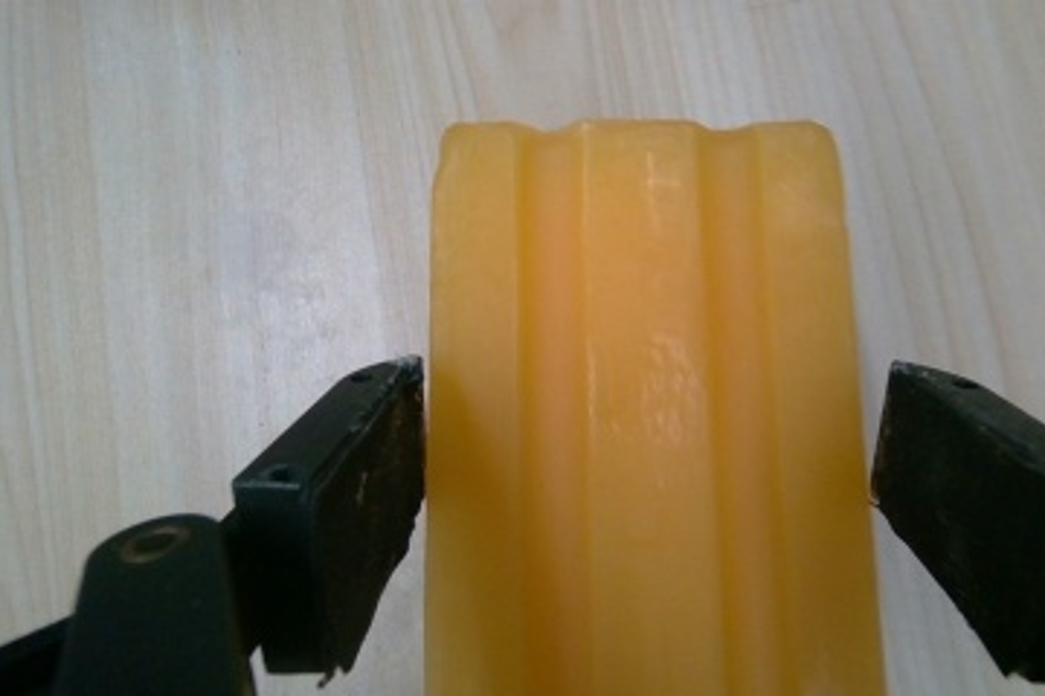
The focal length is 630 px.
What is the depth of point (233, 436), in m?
0.185
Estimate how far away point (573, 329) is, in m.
0.105
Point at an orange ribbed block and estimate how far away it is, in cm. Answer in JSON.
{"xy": [651, 569], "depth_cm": 9.8}
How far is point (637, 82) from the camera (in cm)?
20.5
